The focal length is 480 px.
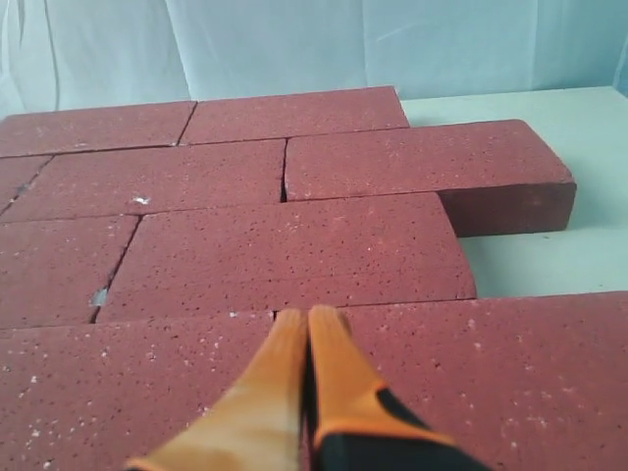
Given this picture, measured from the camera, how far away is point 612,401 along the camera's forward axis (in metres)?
0.231

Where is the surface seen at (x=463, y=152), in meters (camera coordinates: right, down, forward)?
(0.136, -0.057, 0.437)

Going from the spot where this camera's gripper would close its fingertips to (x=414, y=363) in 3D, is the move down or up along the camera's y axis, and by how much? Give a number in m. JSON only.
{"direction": "down", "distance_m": 0.047}

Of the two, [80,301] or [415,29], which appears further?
[415,29]

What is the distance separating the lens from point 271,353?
91 mm

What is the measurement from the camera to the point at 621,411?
227 millimetres

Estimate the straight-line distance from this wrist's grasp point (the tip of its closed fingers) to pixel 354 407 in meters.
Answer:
0.046

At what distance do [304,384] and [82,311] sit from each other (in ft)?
0.865

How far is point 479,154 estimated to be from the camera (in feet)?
1.414

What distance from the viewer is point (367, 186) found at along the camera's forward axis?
0.402m

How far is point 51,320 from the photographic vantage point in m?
0.305

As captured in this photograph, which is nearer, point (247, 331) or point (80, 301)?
point (247, 331)

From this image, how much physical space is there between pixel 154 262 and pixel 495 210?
0.271 metres

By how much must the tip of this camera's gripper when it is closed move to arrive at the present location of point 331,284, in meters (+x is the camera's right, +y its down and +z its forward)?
(0.013, 0.012, 0.192)

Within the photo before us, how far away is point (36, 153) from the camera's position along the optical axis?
50.9cm

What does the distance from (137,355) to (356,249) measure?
15.4 cm

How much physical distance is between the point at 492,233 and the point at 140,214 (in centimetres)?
29.5

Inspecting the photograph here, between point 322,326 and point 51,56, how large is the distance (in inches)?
27.98

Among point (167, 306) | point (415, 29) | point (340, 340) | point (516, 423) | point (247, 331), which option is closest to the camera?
point (340, 340)

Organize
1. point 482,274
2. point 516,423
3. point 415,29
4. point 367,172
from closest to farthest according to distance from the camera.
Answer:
point 516,423
point 482,274
point 367,172
point 415,29

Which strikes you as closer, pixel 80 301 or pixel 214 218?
pixel 80 301

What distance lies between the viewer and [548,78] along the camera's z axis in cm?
65.4

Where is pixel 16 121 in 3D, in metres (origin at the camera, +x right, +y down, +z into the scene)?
(-0.356, -0.113, 0.586)

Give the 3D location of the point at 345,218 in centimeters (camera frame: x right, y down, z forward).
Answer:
(2.5, 0.2, 36.8)

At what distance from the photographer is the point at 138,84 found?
68.5 centimetres

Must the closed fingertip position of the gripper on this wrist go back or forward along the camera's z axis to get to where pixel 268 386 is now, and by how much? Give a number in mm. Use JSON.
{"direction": "back", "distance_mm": 40}

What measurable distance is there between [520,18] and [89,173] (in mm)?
536
